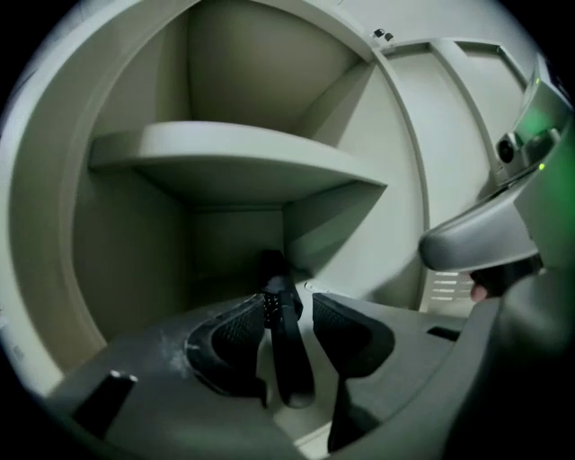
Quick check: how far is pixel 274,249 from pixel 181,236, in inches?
Best guess: 11.0 in.
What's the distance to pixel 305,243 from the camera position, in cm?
Roughly 35.2 cm from the viewpoint.
